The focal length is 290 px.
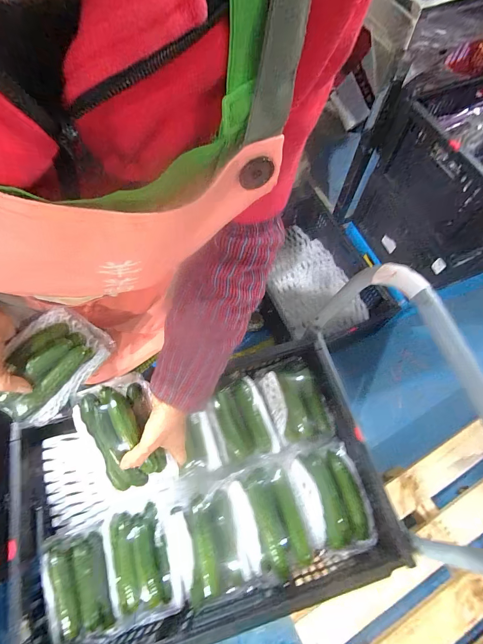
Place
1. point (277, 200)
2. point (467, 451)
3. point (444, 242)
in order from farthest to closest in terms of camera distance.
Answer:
point (467, 451), point (444, 242), point (277, 200)

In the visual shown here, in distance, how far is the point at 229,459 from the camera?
1.765ft

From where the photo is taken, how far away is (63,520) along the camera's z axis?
51.1 centimetres

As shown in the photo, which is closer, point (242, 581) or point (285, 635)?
point (242, 581)

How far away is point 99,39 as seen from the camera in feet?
0.358

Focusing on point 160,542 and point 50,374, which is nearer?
point 50,374

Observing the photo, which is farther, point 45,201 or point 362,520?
point 362,520

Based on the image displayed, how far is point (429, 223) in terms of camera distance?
0.866 metres

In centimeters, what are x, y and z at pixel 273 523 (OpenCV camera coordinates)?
(5.3, 33.5, 46.7)

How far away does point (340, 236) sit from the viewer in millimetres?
1225

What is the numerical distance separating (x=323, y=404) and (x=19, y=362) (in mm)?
522

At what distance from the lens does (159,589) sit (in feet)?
1.441

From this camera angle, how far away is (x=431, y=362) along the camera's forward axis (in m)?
1.040

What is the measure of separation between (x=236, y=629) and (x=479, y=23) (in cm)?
137.4

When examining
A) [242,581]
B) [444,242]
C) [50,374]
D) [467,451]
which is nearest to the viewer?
[50,374]

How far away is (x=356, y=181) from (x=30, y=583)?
133.9 cm

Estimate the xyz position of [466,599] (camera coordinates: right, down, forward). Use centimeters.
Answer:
(63.3, 77.9, 78.0)

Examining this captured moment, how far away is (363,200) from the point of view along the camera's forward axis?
1127 millimetres

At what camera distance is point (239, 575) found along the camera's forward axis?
46.6 centimetres

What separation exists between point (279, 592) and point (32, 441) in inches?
19.54

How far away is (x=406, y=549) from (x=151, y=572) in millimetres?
404

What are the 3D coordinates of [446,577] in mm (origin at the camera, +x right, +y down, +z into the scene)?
(594, 741, 809)

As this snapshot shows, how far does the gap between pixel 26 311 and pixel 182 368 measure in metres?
0.289
